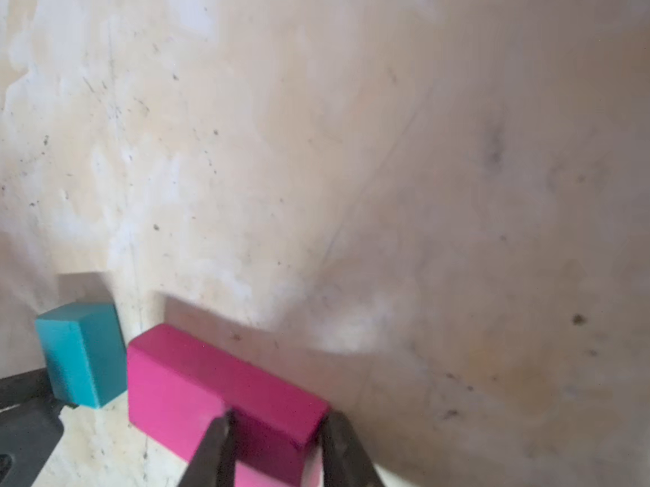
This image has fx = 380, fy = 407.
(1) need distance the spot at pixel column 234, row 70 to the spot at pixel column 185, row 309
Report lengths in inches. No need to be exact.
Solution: 3 in
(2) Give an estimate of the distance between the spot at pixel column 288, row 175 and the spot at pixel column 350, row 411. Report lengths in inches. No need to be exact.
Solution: 2 in
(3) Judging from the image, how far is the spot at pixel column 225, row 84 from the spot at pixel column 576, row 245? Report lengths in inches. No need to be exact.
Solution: 3 in
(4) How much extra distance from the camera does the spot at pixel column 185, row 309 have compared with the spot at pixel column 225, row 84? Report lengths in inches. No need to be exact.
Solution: 1 in
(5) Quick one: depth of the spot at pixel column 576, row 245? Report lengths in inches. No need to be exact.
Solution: 3 in
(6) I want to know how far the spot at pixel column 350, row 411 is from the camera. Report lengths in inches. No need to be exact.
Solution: 4 in
